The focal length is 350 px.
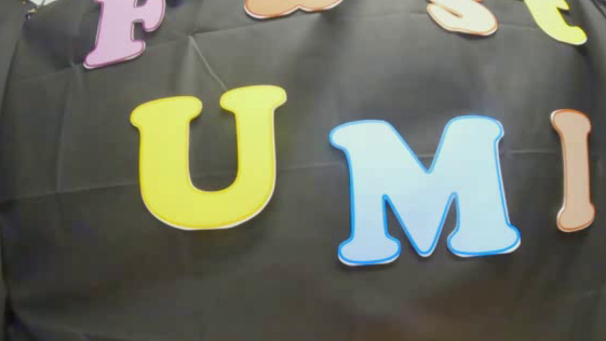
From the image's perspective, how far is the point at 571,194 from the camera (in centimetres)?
70.7

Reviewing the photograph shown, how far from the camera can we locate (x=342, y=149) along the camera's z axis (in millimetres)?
787

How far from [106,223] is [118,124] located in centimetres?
31.5

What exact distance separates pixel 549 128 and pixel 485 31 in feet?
1.300

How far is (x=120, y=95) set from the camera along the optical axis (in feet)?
2.928

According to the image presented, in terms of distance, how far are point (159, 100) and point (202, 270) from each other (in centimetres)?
52.1

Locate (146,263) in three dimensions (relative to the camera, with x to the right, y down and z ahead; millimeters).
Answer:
(-373, 242, 732)

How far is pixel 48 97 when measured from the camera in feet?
2.947

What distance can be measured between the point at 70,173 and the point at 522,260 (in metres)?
1.202

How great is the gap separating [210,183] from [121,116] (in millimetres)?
364

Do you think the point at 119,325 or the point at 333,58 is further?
the point at 333,58

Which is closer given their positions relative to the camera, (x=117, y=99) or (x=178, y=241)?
(x=178, y=241)

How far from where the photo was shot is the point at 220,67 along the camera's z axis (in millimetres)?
914

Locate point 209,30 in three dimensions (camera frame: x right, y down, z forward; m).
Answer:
(-0.276, -0.504, 0.969)

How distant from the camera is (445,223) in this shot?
2.317ft

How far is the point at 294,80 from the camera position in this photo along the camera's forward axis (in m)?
0.880

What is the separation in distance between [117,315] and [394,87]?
95.0 centimetres

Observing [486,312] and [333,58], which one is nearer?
[486,312]

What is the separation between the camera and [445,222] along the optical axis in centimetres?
70.7

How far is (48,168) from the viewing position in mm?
819

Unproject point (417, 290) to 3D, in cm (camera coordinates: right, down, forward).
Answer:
(24.7, 27.9, 65.9)
